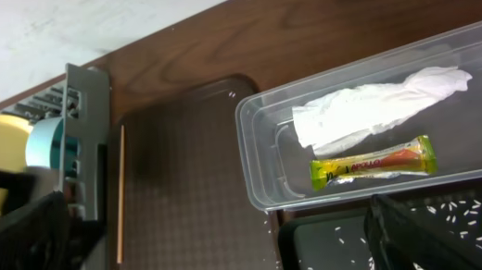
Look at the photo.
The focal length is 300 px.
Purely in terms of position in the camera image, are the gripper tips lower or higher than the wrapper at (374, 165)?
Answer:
lower
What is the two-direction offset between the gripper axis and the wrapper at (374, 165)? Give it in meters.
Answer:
right: 0.186 meters, then down: 0.131 meters
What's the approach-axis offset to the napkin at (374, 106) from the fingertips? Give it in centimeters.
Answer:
25.5 centimeters
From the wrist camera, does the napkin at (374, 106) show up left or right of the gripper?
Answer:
right
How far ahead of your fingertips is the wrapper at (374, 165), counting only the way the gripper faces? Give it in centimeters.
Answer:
21.9 centimeters
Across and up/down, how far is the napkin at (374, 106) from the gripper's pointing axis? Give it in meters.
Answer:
right: 0.190 meters, then down: 0.073 meters
